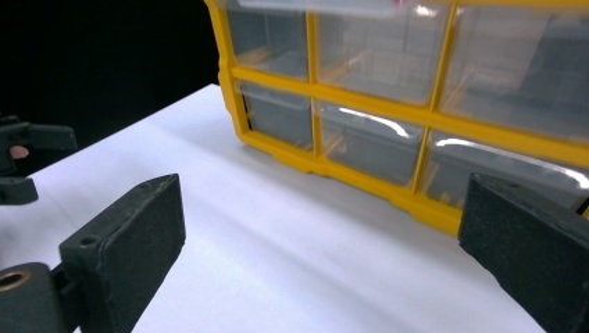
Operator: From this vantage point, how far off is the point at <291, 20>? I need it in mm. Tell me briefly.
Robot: Seen from the camera, the point at <291, 20> lies at a depth of 293 mm.
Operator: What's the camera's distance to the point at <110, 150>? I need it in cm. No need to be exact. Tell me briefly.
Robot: Relative to the camera, the point at <110, 150> sits at a depth of 48 cm.
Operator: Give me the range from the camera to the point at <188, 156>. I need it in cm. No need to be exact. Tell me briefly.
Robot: The camera is separated from the point at <188, 156> by 45 cm.
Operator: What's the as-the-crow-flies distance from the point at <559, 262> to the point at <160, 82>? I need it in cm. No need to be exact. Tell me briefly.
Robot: The distance of the point at <559, 262> from the point at <160, 82> is about 157 cm.
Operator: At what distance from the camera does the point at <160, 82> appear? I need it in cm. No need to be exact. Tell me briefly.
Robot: The point at <160, 82> sits 141 cm from the camera.
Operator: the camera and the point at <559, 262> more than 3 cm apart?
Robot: yes
